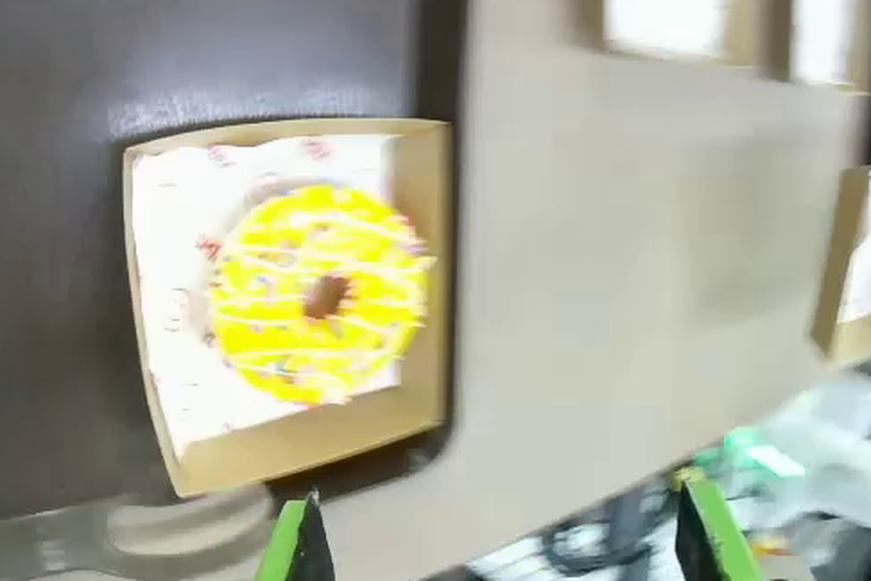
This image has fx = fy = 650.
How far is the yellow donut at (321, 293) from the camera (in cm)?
26.9
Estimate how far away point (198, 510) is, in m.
0.274
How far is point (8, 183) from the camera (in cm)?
19.2
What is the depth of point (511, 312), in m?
0.369
